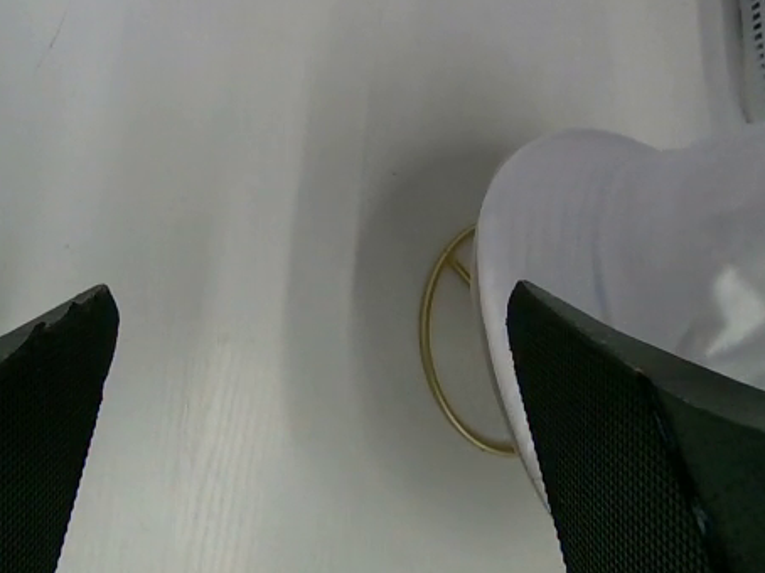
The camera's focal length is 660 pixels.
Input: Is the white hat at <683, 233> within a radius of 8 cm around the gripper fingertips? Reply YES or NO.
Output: NO
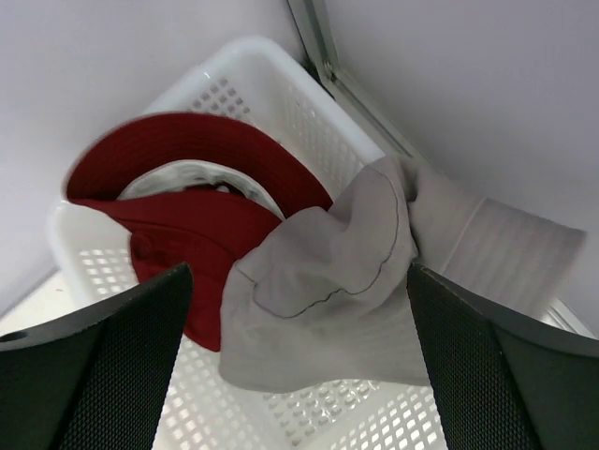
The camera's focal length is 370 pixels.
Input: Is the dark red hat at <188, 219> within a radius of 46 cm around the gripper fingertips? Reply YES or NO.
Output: YES
